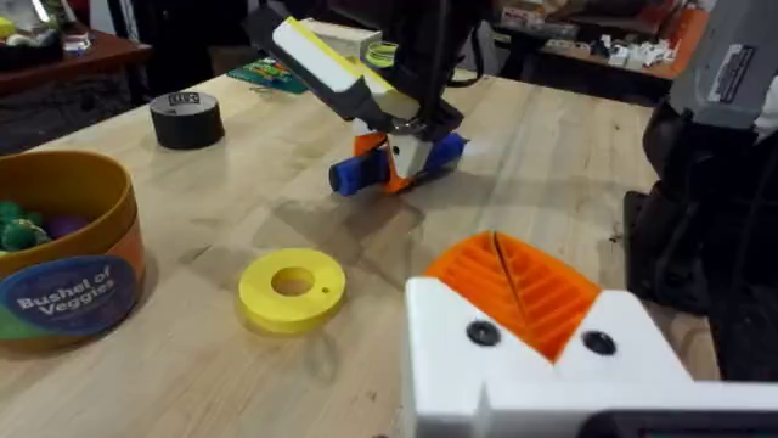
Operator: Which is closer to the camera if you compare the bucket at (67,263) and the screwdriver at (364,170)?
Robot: the bucket
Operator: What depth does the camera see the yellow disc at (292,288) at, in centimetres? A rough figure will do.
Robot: about 38 centimetres
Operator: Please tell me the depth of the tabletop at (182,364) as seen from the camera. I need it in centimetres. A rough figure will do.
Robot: about 32 centimetres
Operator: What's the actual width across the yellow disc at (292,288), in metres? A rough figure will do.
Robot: about 0.08 metres
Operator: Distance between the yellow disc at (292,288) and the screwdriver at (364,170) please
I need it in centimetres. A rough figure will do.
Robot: about 16 centimetres
